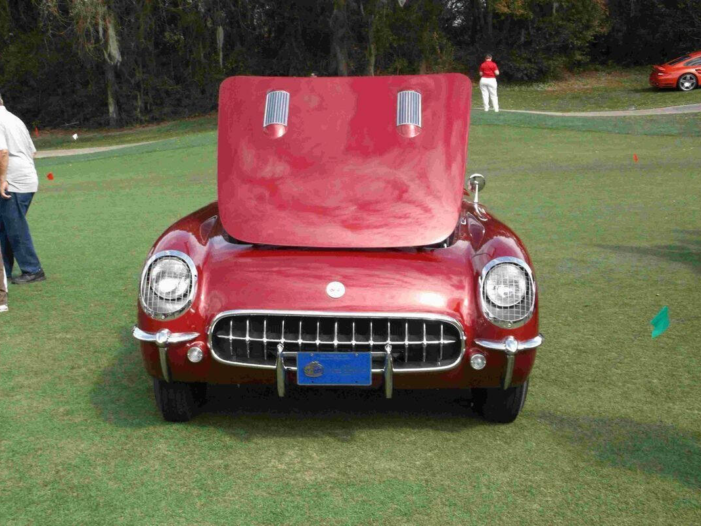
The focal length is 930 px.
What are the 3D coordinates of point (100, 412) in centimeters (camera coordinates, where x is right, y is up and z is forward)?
(-129, -77, 479)

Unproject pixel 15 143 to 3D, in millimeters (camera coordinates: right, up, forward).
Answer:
(-2869, 1021, 7949)

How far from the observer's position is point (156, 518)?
354 cm

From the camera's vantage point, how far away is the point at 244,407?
4.83 meters

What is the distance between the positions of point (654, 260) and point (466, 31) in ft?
148

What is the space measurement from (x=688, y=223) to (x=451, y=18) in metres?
42.9

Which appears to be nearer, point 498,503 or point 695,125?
point 498,503

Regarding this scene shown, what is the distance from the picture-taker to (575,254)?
29.2 feet

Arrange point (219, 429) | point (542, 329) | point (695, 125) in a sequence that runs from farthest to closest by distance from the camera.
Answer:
point (695, 125) → point (542, 329) → point (219, 429)

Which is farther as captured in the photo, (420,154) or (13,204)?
(13,204)

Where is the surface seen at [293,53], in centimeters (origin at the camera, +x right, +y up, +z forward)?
(-248, 918, 4075)

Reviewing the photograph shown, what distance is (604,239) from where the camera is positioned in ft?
31.8

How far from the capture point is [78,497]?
3.73m

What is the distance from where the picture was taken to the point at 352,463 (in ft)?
13.4

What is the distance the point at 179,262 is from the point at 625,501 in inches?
89.0

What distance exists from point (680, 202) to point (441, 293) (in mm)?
8825

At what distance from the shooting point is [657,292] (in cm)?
716

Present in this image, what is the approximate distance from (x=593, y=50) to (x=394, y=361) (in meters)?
47.9

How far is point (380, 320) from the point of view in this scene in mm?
4238

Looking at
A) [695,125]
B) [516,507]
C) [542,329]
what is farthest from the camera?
[695,125]

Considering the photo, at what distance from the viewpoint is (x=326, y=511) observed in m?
3.59

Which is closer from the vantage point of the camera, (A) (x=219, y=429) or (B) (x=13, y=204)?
(A) (x=219, y=429)

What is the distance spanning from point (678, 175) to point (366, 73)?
25.1 metres
